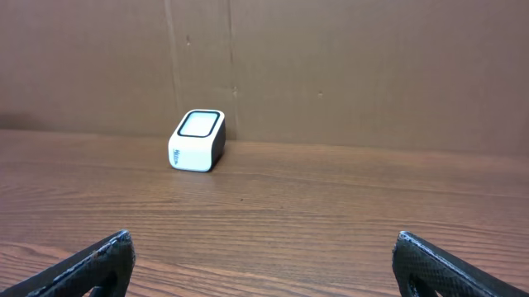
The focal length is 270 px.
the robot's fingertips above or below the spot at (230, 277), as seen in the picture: Above.
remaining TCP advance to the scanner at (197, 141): 0.390 meters.
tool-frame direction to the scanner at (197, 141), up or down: Down.
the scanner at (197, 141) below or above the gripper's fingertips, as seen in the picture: Above.
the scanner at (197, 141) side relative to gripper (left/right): Left.
